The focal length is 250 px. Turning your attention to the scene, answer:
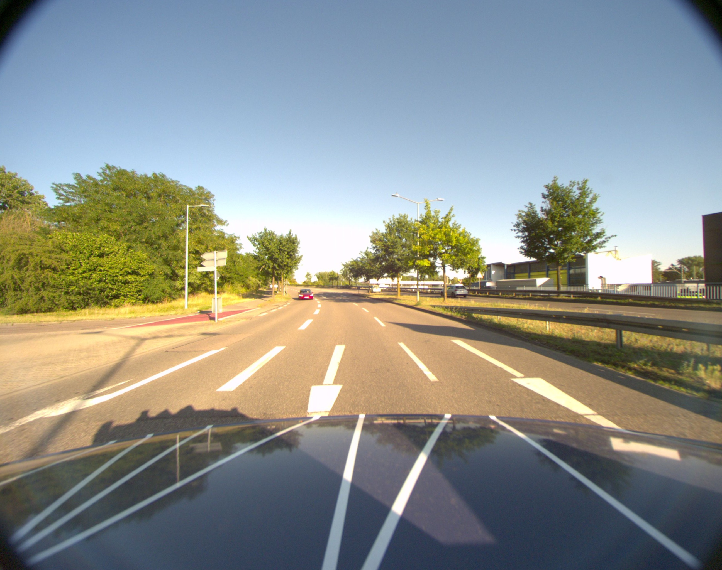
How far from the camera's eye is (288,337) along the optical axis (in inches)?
350

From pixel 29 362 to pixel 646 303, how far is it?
85.6 ft

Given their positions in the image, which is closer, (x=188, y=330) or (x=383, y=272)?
(x=188, y=330)

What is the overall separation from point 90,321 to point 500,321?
70.9 feet

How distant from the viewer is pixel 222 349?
7.28 m

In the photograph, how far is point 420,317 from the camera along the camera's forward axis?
13126 millimetres

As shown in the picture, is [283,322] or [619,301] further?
[619,301]

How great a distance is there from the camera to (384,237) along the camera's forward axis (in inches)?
1245

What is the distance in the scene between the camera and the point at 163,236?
78.6 feet

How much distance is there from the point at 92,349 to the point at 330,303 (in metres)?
19.6

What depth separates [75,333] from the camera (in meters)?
10.4

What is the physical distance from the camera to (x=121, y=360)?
6191 millimetres

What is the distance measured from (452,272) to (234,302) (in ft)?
71.7

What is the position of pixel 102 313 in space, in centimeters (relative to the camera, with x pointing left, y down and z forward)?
(1695, 170, 1653)

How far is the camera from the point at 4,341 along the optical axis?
8.69 m

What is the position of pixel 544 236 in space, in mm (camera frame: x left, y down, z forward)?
(-14905, -4164, 20786)

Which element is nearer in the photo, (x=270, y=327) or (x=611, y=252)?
(x=270, y=327)

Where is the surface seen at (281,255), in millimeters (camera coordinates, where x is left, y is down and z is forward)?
(8140, -3249, 25483)

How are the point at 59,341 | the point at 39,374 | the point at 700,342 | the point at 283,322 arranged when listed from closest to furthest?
the point at 700,342 → the point at 39,374 → the point at 59,341 → the point at 283,322

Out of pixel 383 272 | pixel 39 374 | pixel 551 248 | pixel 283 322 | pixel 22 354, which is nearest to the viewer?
pixel 39 374

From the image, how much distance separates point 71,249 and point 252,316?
13.7 m

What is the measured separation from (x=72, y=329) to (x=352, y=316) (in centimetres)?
1324

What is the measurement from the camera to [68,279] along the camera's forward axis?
54.7 ft
